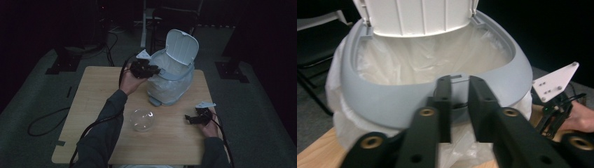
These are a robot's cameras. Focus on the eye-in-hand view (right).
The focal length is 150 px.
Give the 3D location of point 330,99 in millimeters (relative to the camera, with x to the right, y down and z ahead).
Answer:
(-122, 17, 160)

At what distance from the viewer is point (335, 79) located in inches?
5.74

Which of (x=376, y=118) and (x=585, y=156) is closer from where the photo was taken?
(x=585, y=156)

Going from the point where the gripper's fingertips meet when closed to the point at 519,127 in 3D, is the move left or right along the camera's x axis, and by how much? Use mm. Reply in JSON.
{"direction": "right", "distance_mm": 21}

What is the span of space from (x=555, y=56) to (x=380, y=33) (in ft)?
4.283

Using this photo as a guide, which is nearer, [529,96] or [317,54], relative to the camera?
[529,96]

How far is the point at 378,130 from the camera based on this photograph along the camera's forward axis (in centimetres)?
10.5

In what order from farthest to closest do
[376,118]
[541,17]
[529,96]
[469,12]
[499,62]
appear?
[541,17]
[469,12]
[499,62]
[529,96]
[376,118]

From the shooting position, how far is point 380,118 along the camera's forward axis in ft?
0.343

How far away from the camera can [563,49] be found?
3.518 feet

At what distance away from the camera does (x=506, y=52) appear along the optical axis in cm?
17.8

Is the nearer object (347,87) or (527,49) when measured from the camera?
(347,87)

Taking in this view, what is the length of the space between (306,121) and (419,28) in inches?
48.44

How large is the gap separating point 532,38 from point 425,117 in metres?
1.324

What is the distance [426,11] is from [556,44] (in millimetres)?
1209

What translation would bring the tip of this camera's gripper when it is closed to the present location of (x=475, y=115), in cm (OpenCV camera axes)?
(0.7, 1.0, -2.9)

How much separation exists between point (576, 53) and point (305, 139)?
1.860 metres

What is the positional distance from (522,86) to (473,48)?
0.427 feet

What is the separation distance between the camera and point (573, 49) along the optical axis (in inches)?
40.85

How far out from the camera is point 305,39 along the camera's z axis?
0.894 m

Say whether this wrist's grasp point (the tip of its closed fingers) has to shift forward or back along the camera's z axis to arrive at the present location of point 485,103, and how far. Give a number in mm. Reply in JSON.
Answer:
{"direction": "back", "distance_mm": 37}

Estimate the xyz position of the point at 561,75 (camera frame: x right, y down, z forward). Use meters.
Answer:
(0.220, -0.017, 0.287)

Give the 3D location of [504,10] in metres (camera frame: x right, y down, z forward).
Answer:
(0.445, -0.560, 1.153)

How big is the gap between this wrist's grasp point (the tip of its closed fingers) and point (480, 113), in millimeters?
38

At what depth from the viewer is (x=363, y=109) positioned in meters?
0.109

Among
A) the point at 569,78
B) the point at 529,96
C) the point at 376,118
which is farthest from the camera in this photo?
the point at 569,78

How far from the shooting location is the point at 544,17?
1030 mm
